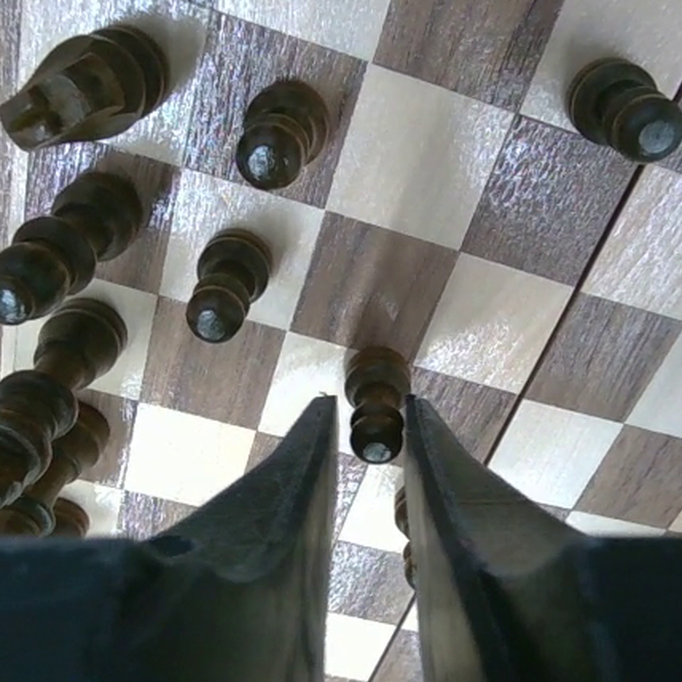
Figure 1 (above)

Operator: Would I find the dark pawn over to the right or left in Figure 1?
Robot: right
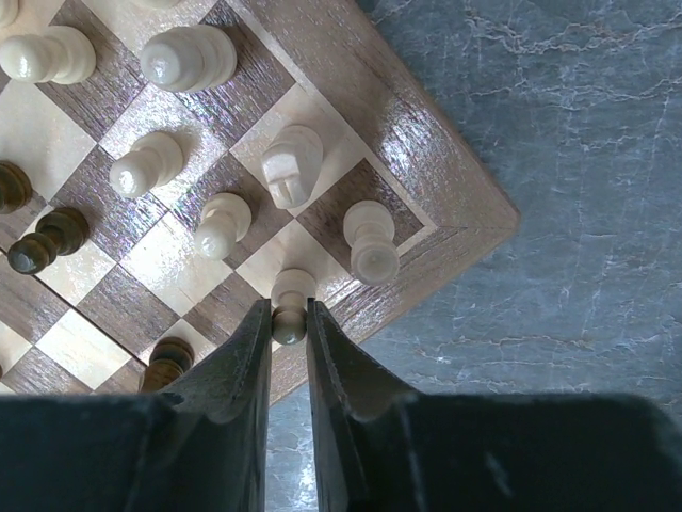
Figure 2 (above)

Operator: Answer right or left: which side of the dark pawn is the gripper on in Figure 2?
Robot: right
